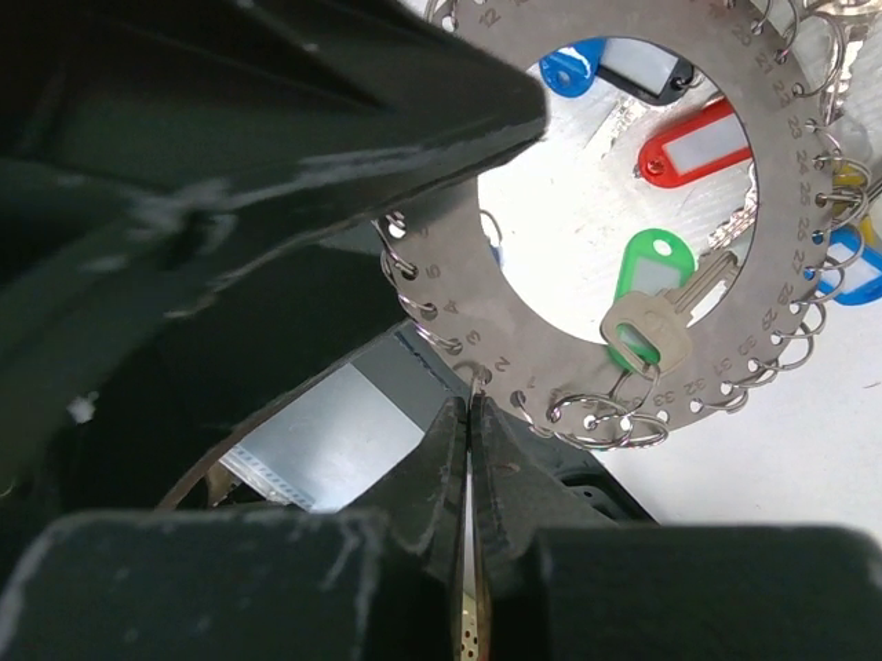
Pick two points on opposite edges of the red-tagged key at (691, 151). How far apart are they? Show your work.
Real size ≈ 2.1 cm
Edge pixels: (678, 125), (703, 175)
Size in pixels = √((703 − 678)² + (175 − 125)²) = 56 px
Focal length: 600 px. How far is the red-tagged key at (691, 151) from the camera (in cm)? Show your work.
Depth = focal length × real size / size in pixels = 600 × 2.1 / 56 = 22.5 cm
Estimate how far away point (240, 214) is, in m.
0.088
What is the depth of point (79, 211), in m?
0.077
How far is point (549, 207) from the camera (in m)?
0.259
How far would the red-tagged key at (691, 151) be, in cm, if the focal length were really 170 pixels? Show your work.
Depth = focal length × real size / size in pixels = 170 × 2.1 / 56 = 6.4 cm
